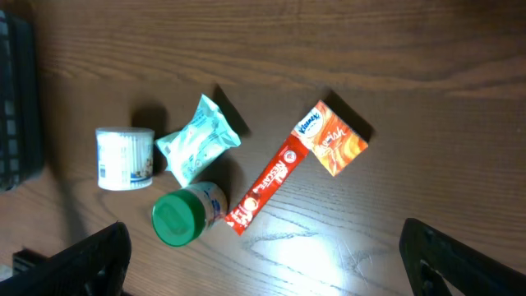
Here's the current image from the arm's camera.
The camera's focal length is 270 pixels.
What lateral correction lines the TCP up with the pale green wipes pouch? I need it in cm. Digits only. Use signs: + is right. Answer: -9.7
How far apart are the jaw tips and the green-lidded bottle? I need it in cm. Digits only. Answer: 23.6
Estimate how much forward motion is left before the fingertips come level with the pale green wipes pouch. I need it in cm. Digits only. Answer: 26.0
